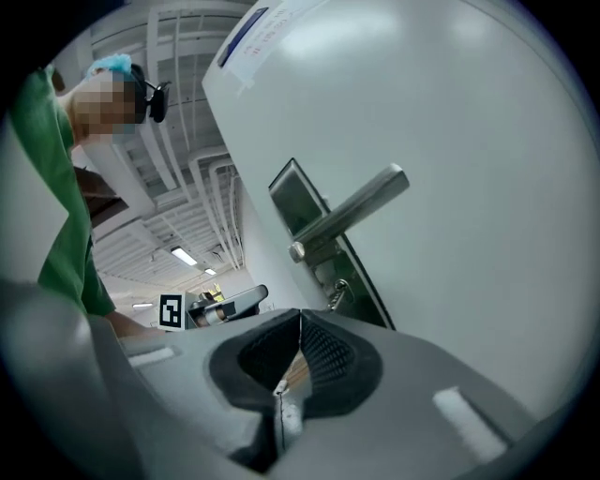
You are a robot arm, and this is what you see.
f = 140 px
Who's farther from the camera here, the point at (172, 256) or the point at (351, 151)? point at (172, 256)
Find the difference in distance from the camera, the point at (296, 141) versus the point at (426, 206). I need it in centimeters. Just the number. 7.1
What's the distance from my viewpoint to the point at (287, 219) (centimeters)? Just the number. 22.4
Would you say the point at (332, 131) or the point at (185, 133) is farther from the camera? point at (185, 133)
